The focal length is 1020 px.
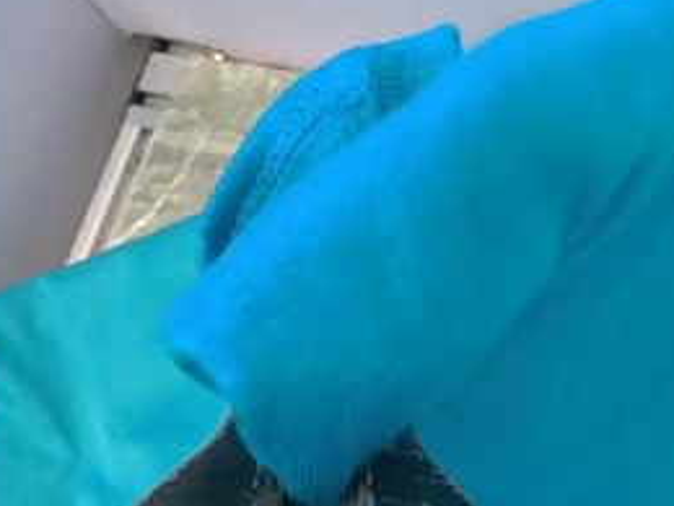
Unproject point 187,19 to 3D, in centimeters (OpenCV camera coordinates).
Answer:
(-7.0, -11.0, 48.4)

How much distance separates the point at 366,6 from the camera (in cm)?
40.4

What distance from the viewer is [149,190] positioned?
0.469m

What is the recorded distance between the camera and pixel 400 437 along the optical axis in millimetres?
111

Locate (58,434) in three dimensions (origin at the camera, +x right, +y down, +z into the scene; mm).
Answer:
(-113, 74, 419)

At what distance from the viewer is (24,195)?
0.493 meters

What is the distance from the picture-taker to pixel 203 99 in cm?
47.5

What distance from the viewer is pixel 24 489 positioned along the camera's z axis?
1.348ft

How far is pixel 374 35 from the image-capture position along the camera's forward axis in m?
0.426

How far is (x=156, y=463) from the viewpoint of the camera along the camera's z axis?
0.397 meters

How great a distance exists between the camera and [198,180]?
46.1cm
